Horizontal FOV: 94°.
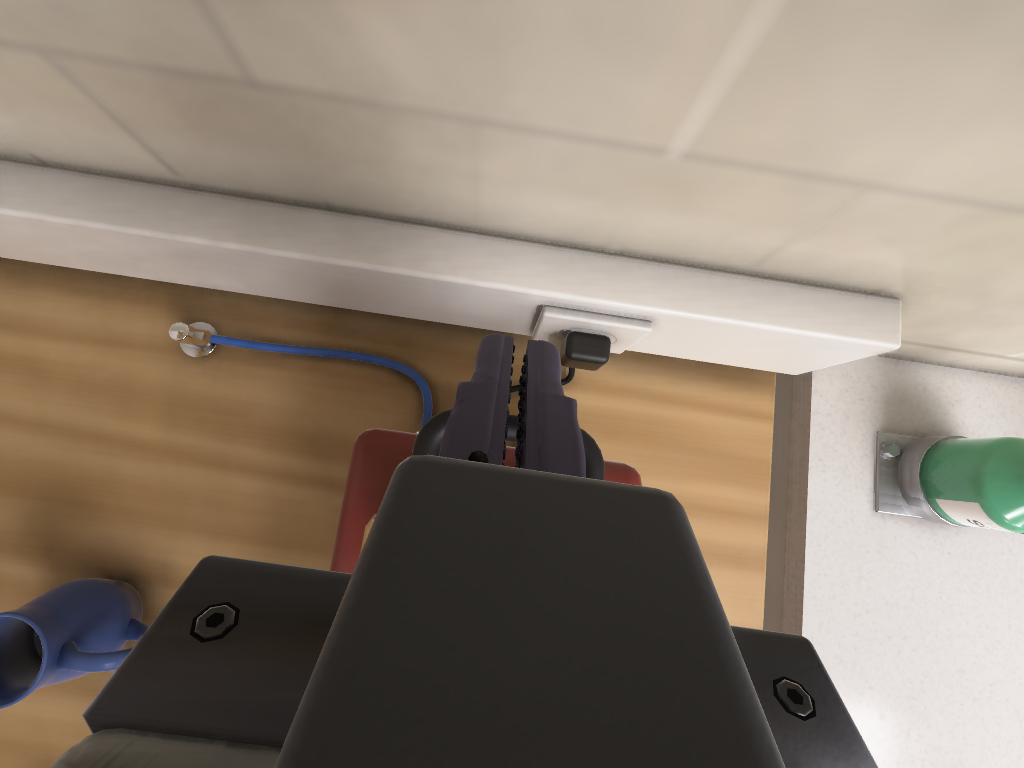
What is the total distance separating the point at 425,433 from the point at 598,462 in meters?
0.06

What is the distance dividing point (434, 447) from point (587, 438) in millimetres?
55

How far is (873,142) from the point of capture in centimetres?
20.6

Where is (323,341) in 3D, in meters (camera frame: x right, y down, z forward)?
(-0.187, -0.042, 0.470)

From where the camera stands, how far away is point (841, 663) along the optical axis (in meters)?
0.44

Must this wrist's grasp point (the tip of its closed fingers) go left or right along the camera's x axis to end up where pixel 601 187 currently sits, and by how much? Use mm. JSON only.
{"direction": "right", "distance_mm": 48}

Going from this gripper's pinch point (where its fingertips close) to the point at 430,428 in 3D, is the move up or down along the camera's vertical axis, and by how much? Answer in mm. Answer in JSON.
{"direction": "down", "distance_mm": 25}

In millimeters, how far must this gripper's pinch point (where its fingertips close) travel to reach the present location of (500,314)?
231

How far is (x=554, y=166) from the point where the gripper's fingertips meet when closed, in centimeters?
13.8

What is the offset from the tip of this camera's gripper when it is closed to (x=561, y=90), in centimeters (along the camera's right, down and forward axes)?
(1.9, -11.6, 3.3)

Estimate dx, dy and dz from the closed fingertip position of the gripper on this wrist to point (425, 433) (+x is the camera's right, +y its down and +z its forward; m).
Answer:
(-0.032, 0.026, -0.001)

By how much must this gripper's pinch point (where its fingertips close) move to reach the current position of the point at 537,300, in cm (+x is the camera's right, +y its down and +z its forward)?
(1.7, -5.2, 17.8)

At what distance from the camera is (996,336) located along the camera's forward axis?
39.9 cm

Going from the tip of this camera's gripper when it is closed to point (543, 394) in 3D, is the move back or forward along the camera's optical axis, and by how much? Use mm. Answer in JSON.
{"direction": "back", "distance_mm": 39}

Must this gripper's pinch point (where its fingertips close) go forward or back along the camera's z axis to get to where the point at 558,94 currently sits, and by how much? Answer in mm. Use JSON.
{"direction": "forward", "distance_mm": 35}

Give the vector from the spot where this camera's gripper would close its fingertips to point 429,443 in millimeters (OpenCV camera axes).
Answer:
(-31, 30, -2)

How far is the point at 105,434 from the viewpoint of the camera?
0.45 meters

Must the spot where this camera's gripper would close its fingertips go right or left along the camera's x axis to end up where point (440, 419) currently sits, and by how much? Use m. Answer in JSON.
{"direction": "left", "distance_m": 0.027}

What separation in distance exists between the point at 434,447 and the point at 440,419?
10 mm

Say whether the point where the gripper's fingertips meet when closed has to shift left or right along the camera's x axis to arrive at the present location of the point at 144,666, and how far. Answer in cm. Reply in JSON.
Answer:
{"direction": "left", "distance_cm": 3.9}
